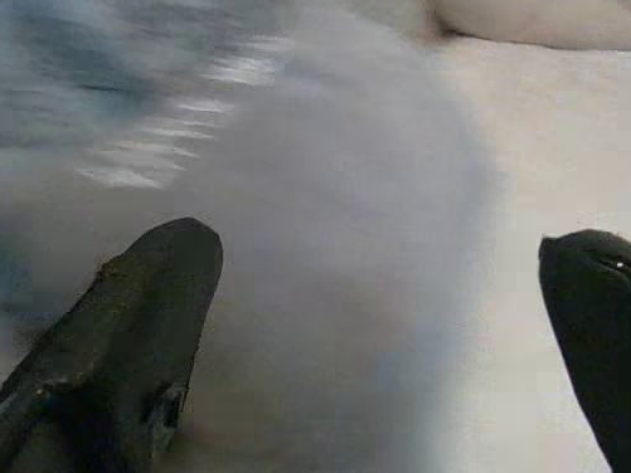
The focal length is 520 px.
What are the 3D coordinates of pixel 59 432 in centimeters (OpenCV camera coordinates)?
(-2.9, 2.2, 6.0)

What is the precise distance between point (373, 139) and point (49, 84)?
0.510 ft

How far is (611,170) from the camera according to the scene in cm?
55.7

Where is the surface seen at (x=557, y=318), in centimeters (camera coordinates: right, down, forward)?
(4.5, 1.6, 9.5)

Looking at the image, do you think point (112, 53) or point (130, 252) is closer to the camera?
point (130, 252)

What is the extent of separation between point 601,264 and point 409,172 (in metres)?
0.191

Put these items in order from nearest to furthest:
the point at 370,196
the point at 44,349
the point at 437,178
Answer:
the point at 44,349
the point at 370,196
the point at 437,178

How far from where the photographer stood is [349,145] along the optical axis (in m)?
0.249

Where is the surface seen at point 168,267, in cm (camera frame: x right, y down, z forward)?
(-2.2, 0.5, 7.9)

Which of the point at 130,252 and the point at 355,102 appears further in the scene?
the point at 355,102

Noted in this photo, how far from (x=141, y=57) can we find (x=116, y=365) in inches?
10.66

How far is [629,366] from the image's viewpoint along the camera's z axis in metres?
0.073

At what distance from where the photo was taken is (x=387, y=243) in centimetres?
22.7

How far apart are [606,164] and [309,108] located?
46.5 cm

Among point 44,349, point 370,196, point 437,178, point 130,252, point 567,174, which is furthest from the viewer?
point 567,174

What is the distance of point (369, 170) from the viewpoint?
9.75 inches

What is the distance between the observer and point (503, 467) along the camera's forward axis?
0.914 ft

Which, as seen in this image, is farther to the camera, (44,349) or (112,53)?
(112,53)

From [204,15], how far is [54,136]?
0.168m

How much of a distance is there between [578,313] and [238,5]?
38.4 cm

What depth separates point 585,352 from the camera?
0.279ft

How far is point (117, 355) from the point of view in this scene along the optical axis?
6.4cm

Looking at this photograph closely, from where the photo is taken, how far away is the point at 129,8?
0.288 metres
